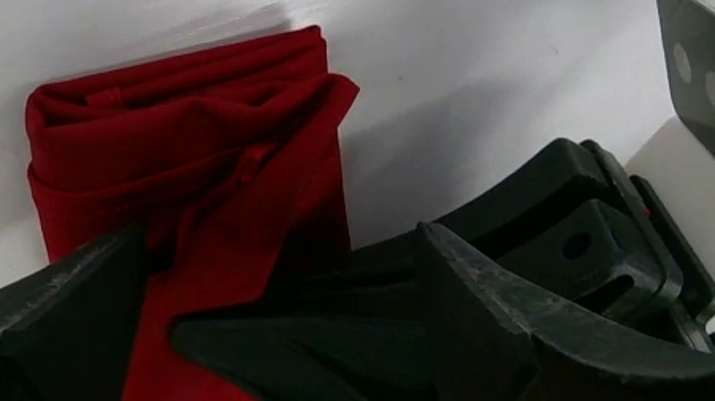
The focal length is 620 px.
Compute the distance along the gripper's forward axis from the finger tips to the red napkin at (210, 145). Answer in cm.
Close to 2.0 cm.
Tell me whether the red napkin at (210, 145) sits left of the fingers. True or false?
True.
